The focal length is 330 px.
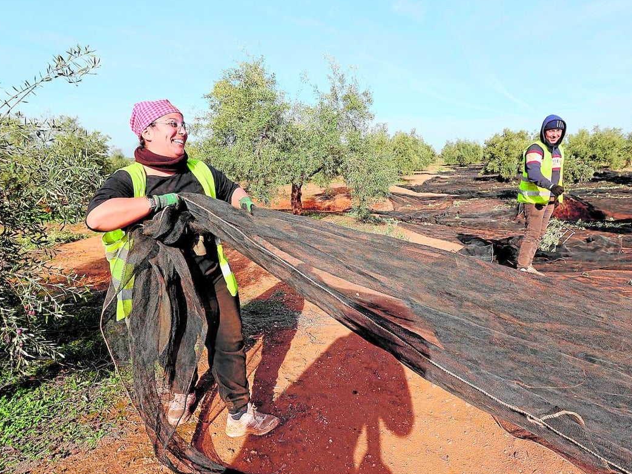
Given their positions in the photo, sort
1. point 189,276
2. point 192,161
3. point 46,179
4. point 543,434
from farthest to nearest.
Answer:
point 46,179 → point 192,161 → point 189,276 → point 543,434

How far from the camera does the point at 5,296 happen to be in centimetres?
274

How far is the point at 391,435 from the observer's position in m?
2.58

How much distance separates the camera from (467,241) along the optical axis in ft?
28.4

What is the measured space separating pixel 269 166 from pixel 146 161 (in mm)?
9053

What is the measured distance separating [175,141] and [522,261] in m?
5.48

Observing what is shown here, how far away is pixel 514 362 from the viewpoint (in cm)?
156

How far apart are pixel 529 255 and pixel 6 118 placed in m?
6.68

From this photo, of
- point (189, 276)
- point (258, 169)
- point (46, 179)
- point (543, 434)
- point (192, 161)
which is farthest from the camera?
point (258, 169)

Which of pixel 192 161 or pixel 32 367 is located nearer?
pixel 192 161

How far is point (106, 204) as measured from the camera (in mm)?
1628

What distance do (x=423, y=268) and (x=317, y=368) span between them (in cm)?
198

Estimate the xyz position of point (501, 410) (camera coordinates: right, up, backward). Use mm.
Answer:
(748, -699, -1326)

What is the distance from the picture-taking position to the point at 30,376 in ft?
10.4

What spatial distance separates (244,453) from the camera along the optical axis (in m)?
2.40

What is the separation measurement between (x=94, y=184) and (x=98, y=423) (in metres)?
2.11

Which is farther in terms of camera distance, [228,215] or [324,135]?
[324,135]

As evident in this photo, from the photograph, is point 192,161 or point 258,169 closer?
point 192,161

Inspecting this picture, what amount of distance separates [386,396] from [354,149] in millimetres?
10537

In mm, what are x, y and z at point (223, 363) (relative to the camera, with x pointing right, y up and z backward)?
(-680, -931, -2417)

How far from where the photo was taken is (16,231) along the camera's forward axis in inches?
113

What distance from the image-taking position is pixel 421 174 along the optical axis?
46045mm

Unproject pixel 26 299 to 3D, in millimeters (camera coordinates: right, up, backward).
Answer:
(-2388, -519, -2712)
